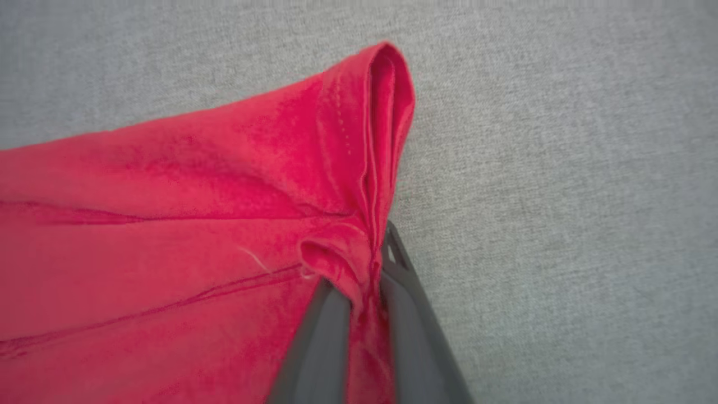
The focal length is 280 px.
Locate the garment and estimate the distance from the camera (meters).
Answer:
(196, 224), 0.107 meters

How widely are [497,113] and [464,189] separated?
0.036 metres

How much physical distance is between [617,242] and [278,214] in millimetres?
136

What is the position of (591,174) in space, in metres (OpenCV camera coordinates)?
(0.096, -0.011, 0.110)

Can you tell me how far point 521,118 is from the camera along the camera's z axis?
0.114 metres

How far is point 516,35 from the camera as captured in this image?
11.8 cm

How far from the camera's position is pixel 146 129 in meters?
0.108

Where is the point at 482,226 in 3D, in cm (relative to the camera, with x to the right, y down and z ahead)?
(5.0, 1.0, 11.0)

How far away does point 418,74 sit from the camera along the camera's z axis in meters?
0.118

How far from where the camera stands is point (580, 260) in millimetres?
107

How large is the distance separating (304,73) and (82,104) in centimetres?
10.8

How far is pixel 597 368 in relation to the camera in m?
0.103

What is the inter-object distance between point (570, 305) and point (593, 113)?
0.080 meters

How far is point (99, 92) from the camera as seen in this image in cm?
12.4

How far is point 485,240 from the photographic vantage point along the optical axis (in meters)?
0.109
